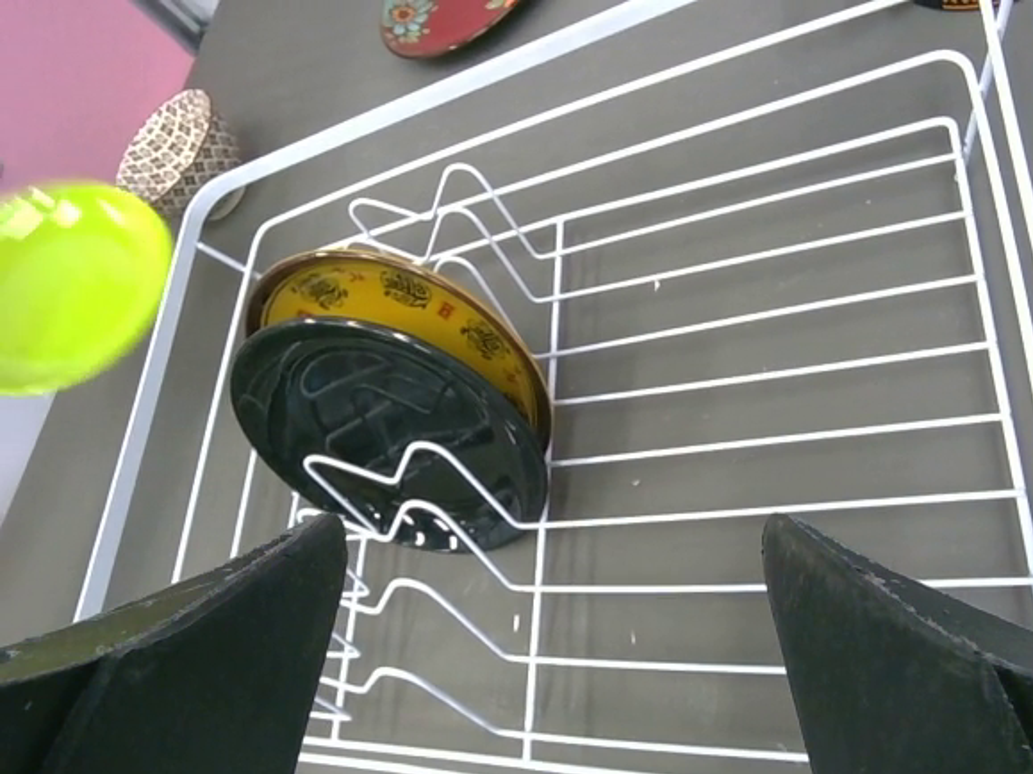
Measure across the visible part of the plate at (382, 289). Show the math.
True span ~ 12.5 cm
Edges: (267, 272), (543, 380)
Span in the image = sqrt((543 - 267)**2 + (380 - 272)**2) = 296 px
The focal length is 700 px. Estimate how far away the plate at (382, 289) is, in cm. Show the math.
Depth = focal length * true span / span in the image = 700 * 12.5 / 296 = 29.6 cm
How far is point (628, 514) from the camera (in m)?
0.329
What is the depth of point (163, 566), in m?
0.481
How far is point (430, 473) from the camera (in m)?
0.310
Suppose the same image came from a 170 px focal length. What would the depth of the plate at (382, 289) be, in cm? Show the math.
Depth = focal length * true span / span in the image = 170 * 12.5 / 296 = 7.2 cm
